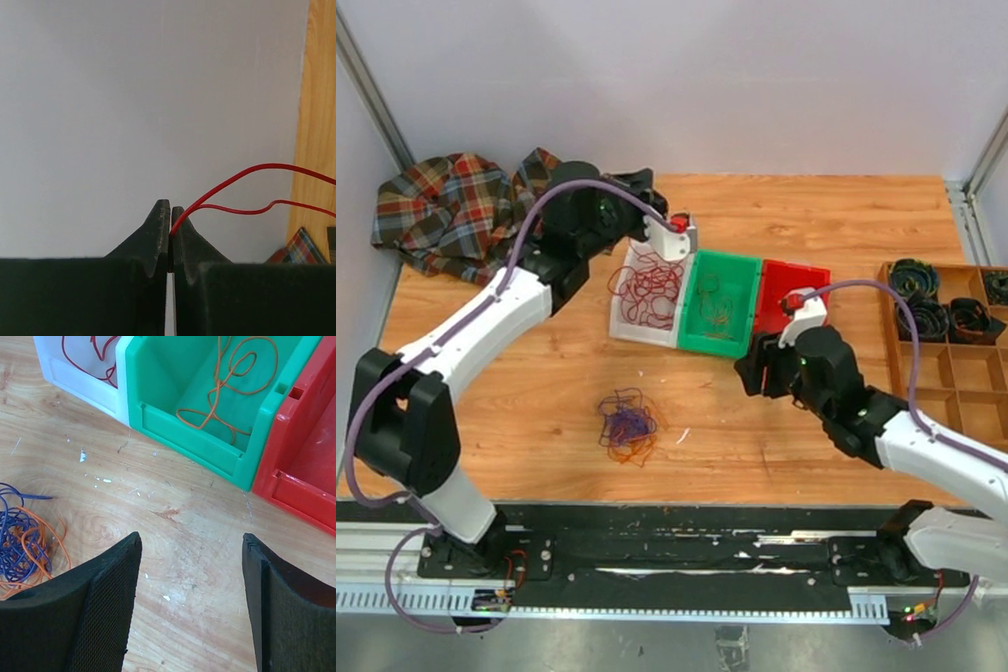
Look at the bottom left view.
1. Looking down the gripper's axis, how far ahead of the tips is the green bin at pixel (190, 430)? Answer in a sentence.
It's 10 centimeters.
